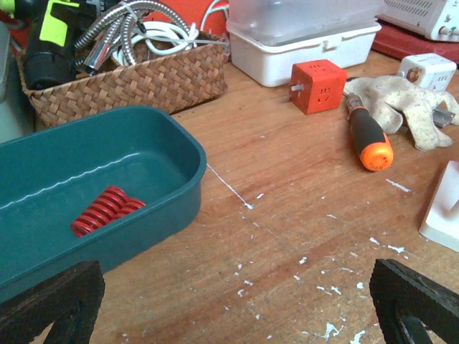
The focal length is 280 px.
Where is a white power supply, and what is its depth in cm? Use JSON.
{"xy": [432, 18], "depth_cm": 51.7}
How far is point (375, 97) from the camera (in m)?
0.412
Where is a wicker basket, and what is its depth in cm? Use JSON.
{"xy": [173, 82], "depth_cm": 38.8}
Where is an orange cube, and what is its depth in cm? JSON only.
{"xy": [318, 82], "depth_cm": 39.2}
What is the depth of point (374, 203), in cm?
29.6
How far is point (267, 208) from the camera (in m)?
0.292
